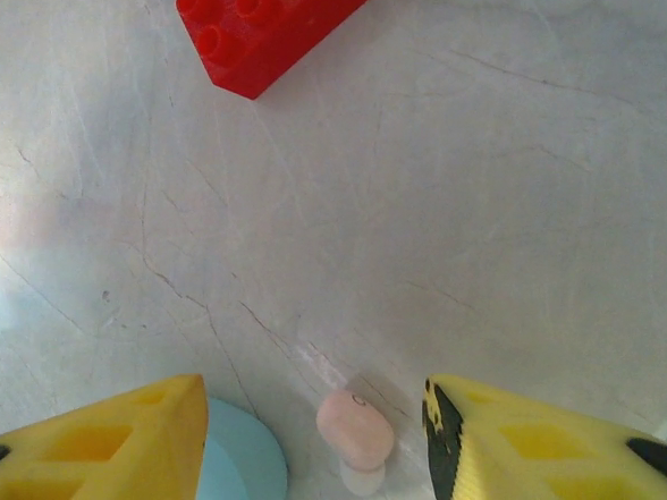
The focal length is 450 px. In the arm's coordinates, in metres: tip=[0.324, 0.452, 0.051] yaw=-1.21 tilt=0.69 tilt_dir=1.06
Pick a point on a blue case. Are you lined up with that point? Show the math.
Blue case: at (246, 455)
Going straight down, the gripper lands at: (374, 359)
Gap right in the image ≈ -0.033 m
Gap up in the image ≈ -0.027 m
Image right, in the arm's axes = (cos(yaw), sin(yaw)) = (cos(-1.21), sin(-1.21)) = (0.353, -0.936)
Image up, in the arm's axes = (-sin(yaw), cos(yaw)) = (0.936, 0.353)
Move = gap right · image right + gap up · image up = -0.033 · (0.353, -0.936) + (-0.027) · (0.936, 0.353) = (-0.037, 0.021) m
Target = tip + move = (0.324, 0.452) + (-0.037, 0.021) = (0.287, 0.473) m
Length of the move = √((-0.037)² + 0.021²) = 0.043 m
Lined up (within 0.02 m)? 0.043 ≥ 0.02, so no
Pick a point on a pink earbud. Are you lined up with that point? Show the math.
Pink earbud: at (354, 430)
Going straight down, the gripper lands at: (374, 359)
Gap right in the image ≈ -0.002 m
Gap up in the image ≈ -0.017 m
Image right, in the arm's axes = (cos(yaw), sin(yaw)) = (cos(-1.21), sin(-1.21)) = (0.353, -0.936)
Image up, in the arm's axes = (-sin(yaw), cos(yaw)) = (0.936, 0.353)
Move = gap right · image right + gap up · image up = -0.002 · (0.353, -0.936) + (-0.017) · (0.936, 0.353) = (-0.017, -0.004) m
Target = tip + move = (0.324, 0.452) + (-0.017, -0.004) = (0.307, 0.448) m
Length of the move = √((-0.017)² + (-0.004)²) = 0.017 m
Lined up (within 0.02 m)? 0.017 < 0.02, so yes
